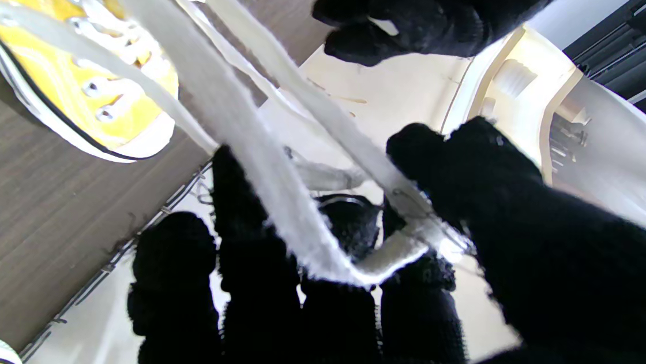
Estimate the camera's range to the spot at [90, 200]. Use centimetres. 27.4 centimetres.
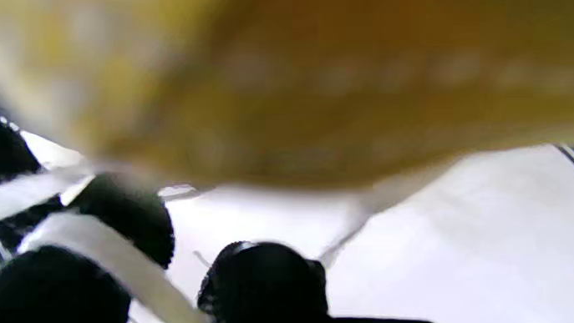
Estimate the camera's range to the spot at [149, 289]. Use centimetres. 6.8 centimetres.
